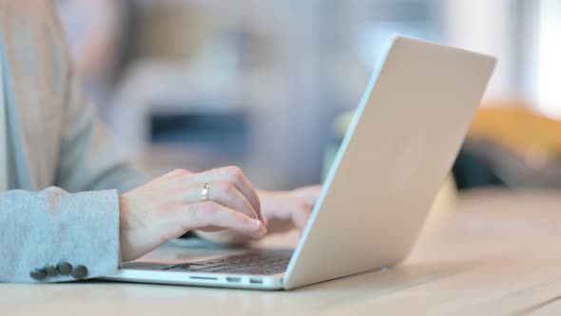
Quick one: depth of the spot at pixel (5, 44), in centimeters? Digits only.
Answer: 135
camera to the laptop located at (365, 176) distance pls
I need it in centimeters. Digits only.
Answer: 105
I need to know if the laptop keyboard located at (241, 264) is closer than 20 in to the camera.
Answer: No.
